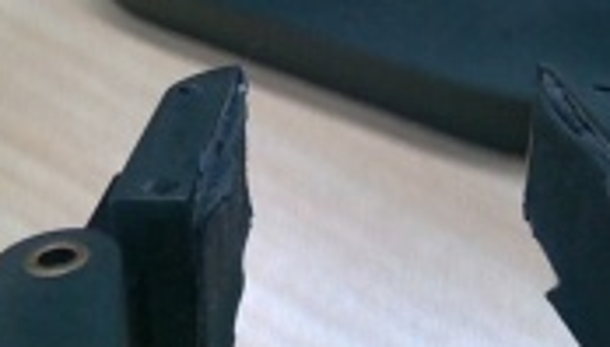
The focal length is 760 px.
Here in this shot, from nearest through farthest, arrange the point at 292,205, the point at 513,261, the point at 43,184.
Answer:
the point at 513,261 < the point at 292,205 < the point at 43,184

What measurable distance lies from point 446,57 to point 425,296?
92 millimetres

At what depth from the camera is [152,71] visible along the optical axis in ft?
0.98

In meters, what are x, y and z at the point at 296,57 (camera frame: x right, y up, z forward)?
(-0.003, 0.041, 0.268)

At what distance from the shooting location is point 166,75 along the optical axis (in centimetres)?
29.5

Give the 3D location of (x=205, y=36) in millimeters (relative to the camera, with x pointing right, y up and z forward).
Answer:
(-39, 54, 295)

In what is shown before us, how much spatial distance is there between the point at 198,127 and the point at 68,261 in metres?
0.02

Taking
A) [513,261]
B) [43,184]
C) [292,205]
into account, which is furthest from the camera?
[43,184]

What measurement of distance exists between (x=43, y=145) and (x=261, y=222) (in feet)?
0.31

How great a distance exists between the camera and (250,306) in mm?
230

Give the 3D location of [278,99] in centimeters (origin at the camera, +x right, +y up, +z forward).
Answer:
(-0.9, 2.7, 27.6)

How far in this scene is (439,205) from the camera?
0.24 m

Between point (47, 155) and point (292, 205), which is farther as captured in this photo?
point (47, 155)

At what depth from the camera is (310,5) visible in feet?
0.99

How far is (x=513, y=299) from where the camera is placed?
21.4cm

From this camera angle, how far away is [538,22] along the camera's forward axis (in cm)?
27.1

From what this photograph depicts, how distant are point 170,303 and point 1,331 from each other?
0.02m

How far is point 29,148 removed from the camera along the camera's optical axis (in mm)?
286

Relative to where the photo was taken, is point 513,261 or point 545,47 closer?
point 513,261

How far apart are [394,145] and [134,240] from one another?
0.18 m

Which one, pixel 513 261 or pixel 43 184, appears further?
pixel 43 184

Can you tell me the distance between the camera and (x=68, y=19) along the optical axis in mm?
328

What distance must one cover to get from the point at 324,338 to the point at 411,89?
81mm
